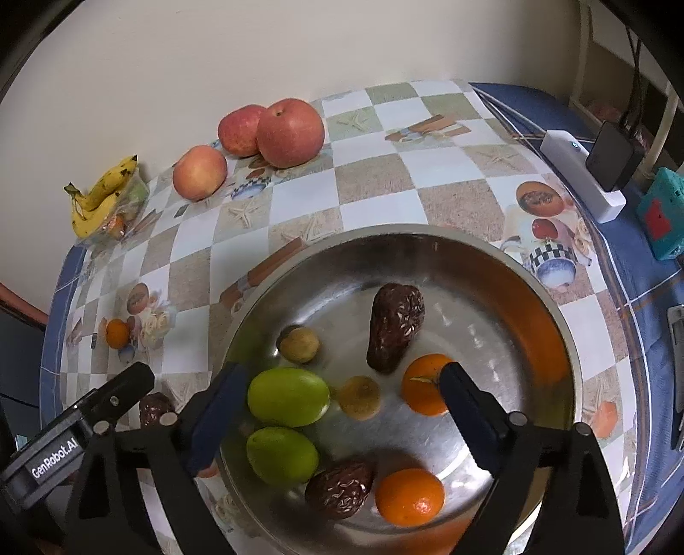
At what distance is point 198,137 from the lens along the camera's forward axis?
0.352m

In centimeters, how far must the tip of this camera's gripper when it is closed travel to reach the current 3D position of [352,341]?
5.3

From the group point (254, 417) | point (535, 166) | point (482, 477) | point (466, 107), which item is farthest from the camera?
point (466, 107)

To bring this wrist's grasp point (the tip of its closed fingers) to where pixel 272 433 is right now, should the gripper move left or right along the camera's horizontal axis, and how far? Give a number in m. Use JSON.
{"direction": "left", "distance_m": 0.040}

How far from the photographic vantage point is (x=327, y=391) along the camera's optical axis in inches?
5.93

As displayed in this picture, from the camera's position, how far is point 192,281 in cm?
23.8

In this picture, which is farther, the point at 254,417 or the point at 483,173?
the point at 483,173

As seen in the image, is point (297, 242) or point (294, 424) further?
point (297, 242)

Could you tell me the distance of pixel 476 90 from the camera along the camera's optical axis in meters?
0.261

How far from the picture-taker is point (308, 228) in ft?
0.718

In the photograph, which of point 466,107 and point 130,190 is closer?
point 466,107

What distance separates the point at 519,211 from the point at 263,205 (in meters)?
0.242

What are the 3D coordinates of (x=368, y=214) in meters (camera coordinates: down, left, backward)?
(-0.066, -0.023, -0.208)

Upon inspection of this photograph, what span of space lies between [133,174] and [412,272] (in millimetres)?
483

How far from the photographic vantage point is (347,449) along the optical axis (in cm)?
15.3

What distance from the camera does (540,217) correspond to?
169mm

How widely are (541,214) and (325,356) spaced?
0.709ft

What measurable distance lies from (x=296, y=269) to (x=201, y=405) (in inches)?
4.63

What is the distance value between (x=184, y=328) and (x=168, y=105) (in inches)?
14.77

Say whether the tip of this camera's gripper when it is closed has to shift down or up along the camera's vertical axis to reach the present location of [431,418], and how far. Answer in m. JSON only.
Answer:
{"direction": "down", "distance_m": 0.044}

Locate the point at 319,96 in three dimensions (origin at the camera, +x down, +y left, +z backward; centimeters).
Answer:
(-31.0, 3.4, -32.5)

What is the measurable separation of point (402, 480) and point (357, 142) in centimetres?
31.6

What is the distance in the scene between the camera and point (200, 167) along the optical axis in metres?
0.255

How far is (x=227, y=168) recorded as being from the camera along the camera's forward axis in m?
0.317

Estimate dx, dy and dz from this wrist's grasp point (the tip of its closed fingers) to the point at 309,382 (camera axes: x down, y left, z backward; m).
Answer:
(0.016, 0.019, -0.020)

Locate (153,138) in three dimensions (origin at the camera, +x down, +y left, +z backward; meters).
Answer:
(-0.282, 0.339, -0.322)

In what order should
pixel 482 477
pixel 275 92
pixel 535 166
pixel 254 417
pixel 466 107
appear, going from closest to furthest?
pixel 482 477
pixel 254 417
pixel 535 166
pixel 466 107
pixel 275 92
